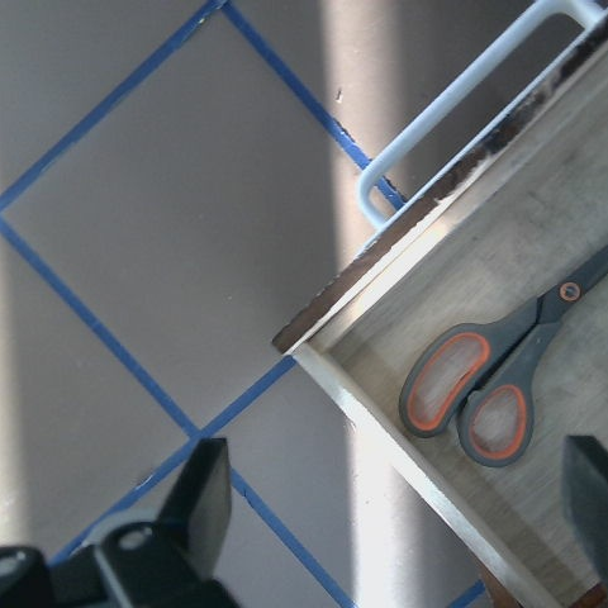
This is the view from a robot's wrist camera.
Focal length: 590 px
Distance from the fingertips to the scissors: 16.8 cm.
In its own frame, the gripper should go toward the handle seen at (414, 132) by 1.6 cm right and 9.3 cm up.
Only counting the approach direction, the handle seen at (414, 132) is forward of the fingertip plane by 16.0 cm.
